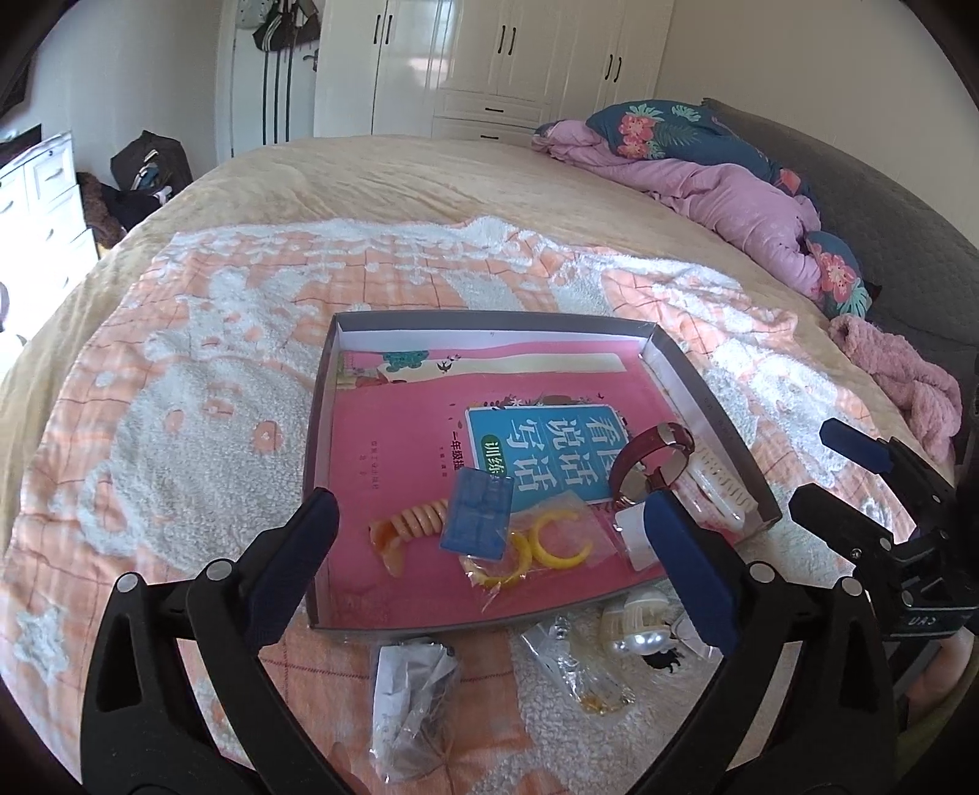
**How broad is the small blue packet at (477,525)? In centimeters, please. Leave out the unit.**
3.0

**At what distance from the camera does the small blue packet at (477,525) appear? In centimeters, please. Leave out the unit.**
17.1

